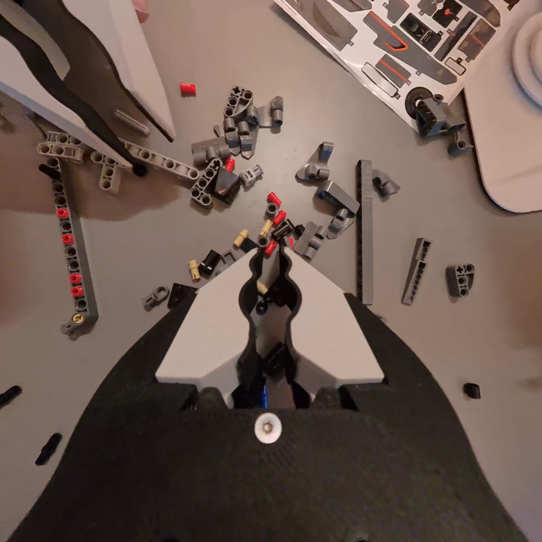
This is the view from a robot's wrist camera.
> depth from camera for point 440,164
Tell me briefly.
Somewhere near 6.8 in.
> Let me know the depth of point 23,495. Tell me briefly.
Roughly 5.2 in from the viewpoint.
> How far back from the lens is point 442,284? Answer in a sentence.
Point 442,284 sits about 6.6 in away.
